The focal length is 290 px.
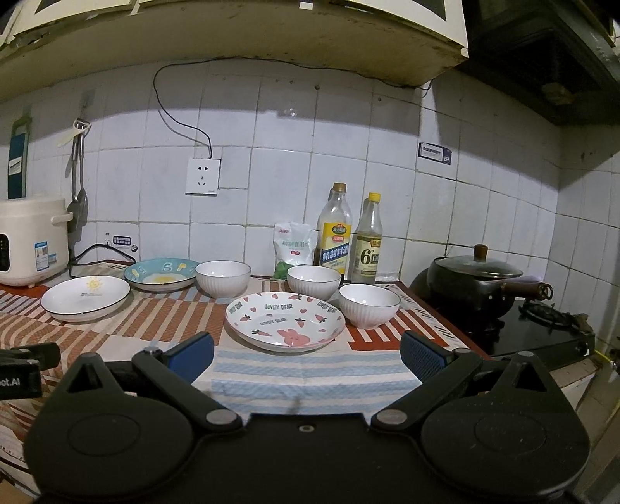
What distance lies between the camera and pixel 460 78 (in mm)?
685

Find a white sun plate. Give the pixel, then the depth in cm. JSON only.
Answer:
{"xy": [86, 297], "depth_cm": 48.2}

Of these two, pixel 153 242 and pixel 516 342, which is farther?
pixel 153 242

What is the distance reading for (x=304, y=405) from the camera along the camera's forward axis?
0.356m

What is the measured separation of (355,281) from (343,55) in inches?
23.37

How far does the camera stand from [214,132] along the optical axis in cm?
65.9

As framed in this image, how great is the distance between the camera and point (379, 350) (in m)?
0.453

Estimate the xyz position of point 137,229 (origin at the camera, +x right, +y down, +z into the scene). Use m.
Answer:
(-0.465, -0.109, 0.699)

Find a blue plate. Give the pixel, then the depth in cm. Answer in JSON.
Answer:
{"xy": [161, 273], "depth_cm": 67.0}

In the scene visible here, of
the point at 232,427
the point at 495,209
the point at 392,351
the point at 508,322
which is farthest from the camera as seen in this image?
the point at 495,209

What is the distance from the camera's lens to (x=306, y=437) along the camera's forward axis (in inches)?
2.07

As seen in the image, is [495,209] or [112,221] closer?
[112,221]

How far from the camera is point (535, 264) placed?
0.927 metres

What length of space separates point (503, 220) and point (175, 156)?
41.96 inches

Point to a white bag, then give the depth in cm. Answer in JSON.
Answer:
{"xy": [295, 246], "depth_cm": 74.6}

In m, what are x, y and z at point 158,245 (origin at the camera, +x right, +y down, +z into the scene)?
(-0.406, -0.066, 0.721)

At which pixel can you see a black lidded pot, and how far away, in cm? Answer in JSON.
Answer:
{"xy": [479, 279], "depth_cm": 58.5}

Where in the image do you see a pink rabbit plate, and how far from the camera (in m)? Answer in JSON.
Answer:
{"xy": [285, 321], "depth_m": 0.514}

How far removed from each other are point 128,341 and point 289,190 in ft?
1.729

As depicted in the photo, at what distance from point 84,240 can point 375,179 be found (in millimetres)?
874

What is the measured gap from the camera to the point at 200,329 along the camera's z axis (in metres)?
0.458

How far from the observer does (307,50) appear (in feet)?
1.797
